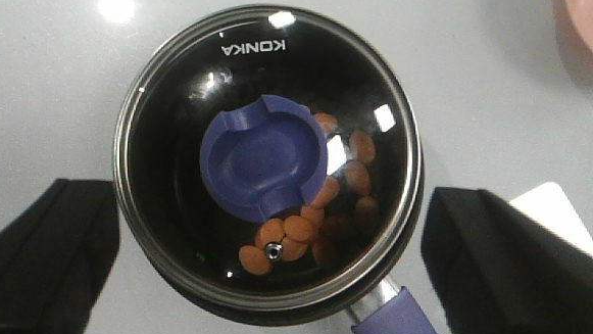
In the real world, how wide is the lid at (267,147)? about 16.7 centimeters
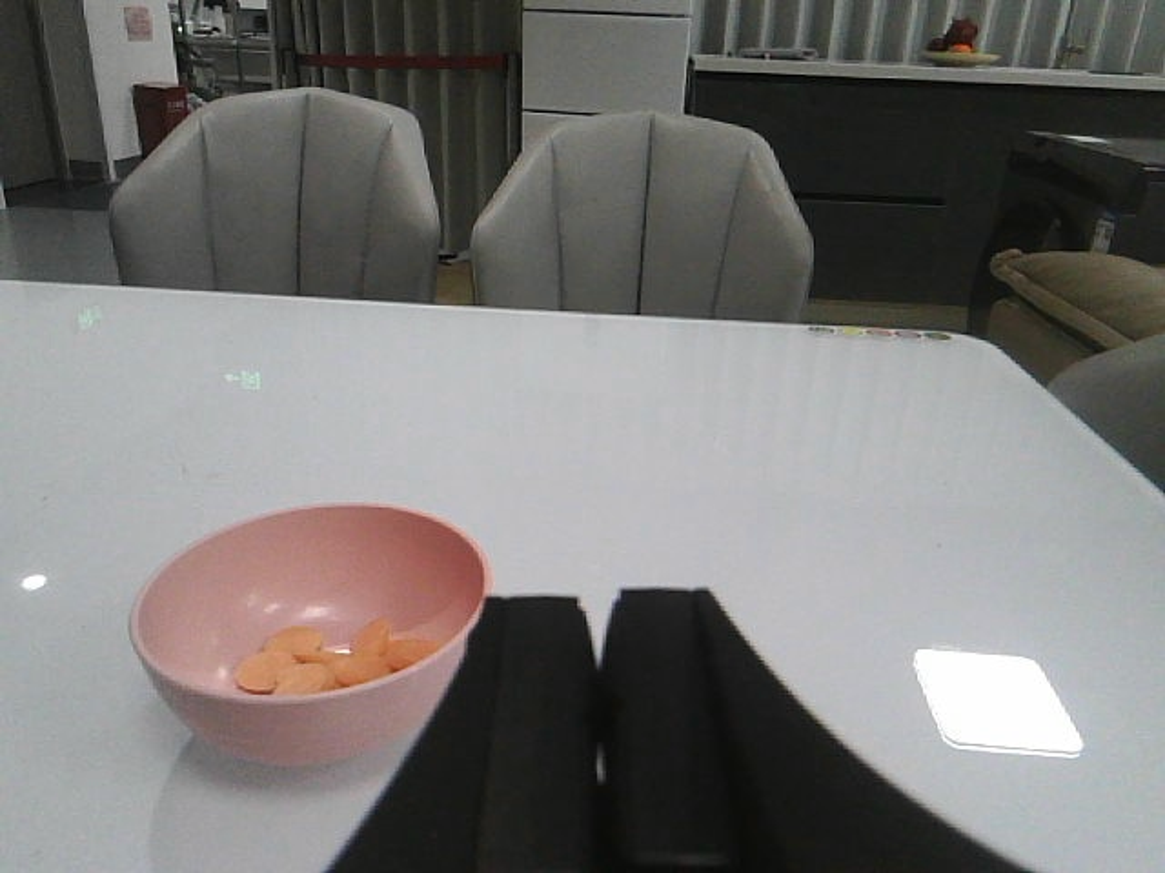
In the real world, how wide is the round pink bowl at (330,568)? about 12.9 centimeters
